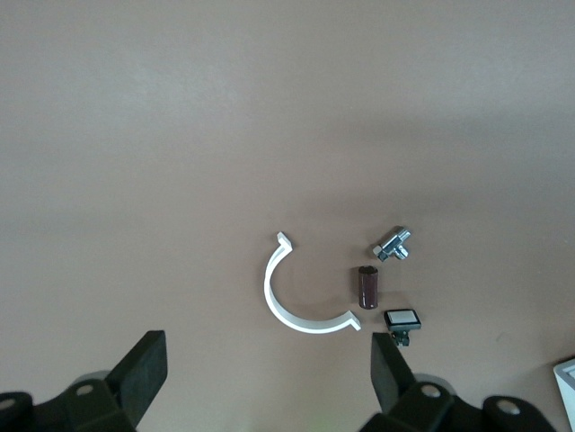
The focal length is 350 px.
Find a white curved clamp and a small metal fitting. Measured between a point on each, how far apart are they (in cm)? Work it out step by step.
White curved clamp: at (318, 328), depth ≈ 55.7 cm
Small metal fitting: at (392, 247), depth ≈ 51.3 cm
Difference in the image plane ≈ 16.9 cm
Depth difference = 55.7 - 51.3 = 4.4 cm
Straight-line distance = √(difference in the image plane² + depth difference²) = √(16.9² + 4.4²) = 17.5 cm
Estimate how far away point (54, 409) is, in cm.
10.2
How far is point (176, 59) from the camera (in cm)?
45.3
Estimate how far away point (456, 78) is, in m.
0.46
